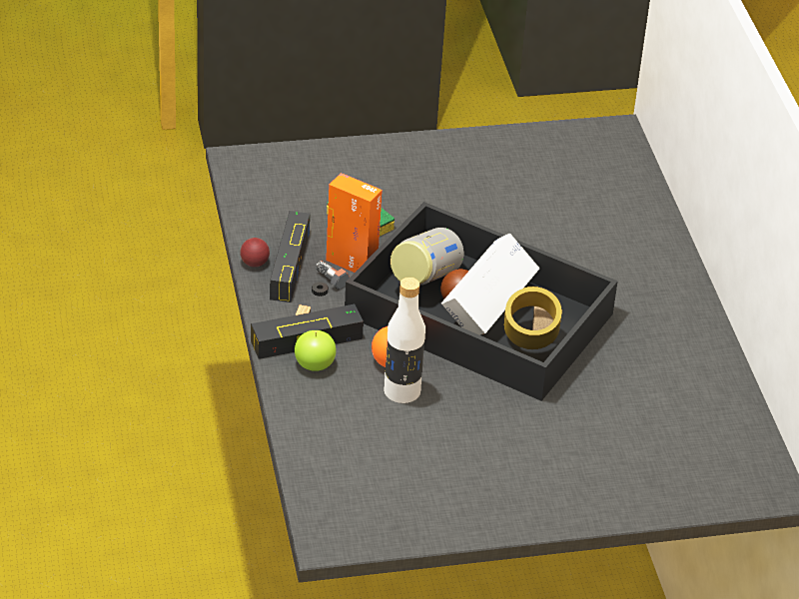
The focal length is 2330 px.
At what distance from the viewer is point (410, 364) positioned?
12.263ft

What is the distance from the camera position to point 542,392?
3.799 m

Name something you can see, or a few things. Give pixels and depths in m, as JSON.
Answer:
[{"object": "box", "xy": [353, 222], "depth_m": 3.963}]

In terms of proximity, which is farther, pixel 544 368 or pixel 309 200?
pixel 309 200

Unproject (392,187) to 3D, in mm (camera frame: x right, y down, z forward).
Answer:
(-14, -203, 4218)

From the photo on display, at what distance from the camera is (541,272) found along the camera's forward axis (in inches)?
157.66

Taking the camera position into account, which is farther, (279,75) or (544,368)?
(279,75)

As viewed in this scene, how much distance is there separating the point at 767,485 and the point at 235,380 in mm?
1547

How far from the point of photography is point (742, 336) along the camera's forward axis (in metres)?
3.926

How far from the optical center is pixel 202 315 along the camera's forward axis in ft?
16.638

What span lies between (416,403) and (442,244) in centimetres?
31.4

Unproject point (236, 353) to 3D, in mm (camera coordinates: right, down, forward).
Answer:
(-349, 116, 4985)

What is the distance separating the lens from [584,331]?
3.878m

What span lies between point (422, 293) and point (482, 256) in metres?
0.126

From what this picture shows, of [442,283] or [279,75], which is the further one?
[279,75]

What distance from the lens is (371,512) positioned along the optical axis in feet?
11.818

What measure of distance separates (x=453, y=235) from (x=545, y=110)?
176.6 centimetres

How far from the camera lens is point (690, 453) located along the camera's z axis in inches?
147.10
